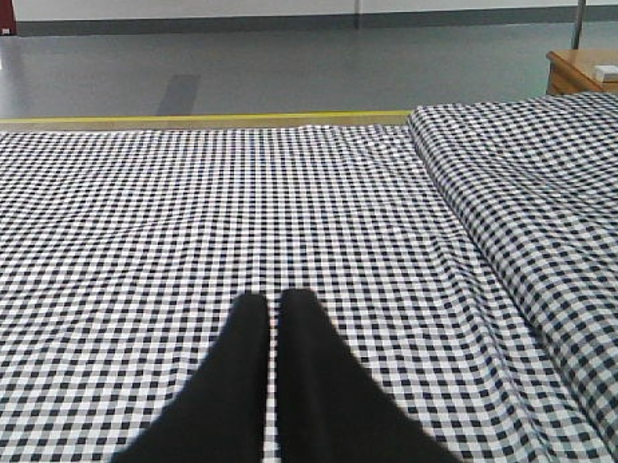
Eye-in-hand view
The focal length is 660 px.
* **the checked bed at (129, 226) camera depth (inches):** 42.7
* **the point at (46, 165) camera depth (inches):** 51.6
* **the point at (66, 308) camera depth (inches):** 34.8
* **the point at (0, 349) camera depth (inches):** 31.7
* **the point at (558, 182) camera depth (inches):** 43.1
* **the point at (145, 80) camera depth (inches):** 135.4
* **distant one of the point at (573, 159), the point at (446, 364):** point at (573, 159)
